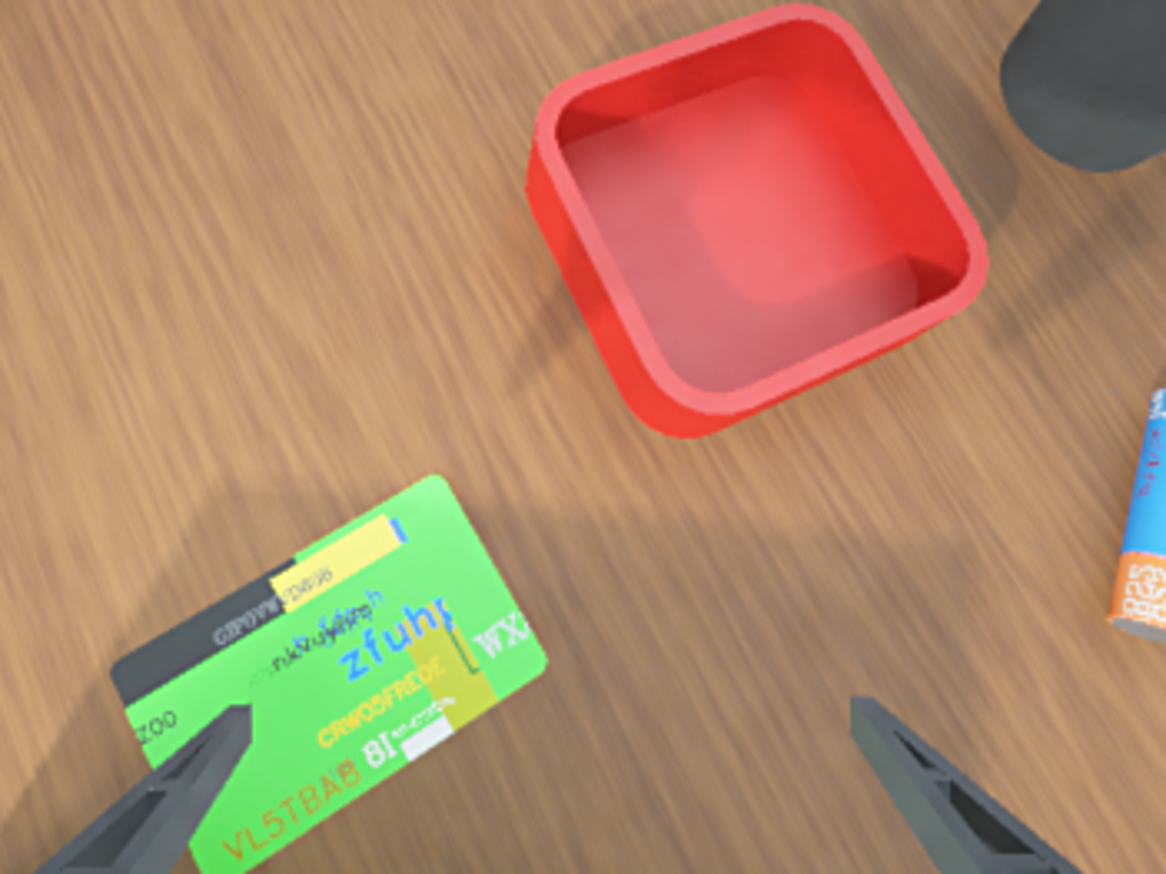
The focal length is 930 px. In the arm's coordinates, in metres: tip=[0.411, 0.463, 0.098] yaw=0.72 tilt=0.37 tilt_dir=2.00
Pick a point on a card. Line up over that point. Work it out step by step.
Card: pixel (333, 669)
Going straight down, the gripper lands at: (517, 688)
Error right in the image ≈ -0.043 m
Error up in the image ≈ 0.004 m
Image right, in the arm's axes = (cos(yaw), sin(yaw)) = (cos(0.72), sin(0.72)) = (0.752, 0.659)
Image up, in the arm's axes = (-sin(yaw), cos(yaw)) = (-0.659, 0.752)
Move = error right × image right + error up × image up = -0.043 × (0.752, 0.659) + 0.004 × (-0.659, 0.752) = (-0.035, -0.025) m
Goal = tip + move = (0.411, 0.463) + (-0.035, -0.025) = (0.376, 0.438) m
Distance to move = √((-0.035)² + (-0.025)²) = 0.043 m
Lined up already (within 0.02 m)? 0.043 ≥ 0.02, so no
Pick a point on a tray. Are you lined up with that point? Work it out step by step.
Tray: pixel (745, 217)
Going straight down, the gripper lands at: (517, 688)
Error right in the image ≈ 0.064 m
Error up in the image ≈ 0.123 m
Image right, in the arm's axes = (cos(yaw), sin(yaw)) = (cos(0.72), sin(0.72)) = (0.752, 0.659)
Image up, in the arm's axes = (-sin(yaw), cos(yaw)) = (-0.659, 0.752)
Move = error right × image right + error up × image up = 0.064 × (0.752, 0.659) + 0.123 × (-0.659, 0.752) = (-0.033, 0.135) m
Goal = tip + move = (0.411, 0.463) + (-0.033, 0.135) = (0.378, 0.598) m
Distance to move = √((-0.033)² + 0.135²) = 0.139 m
Lined up (within 0.02 m)? 0.139 ≥ 0.02, so no
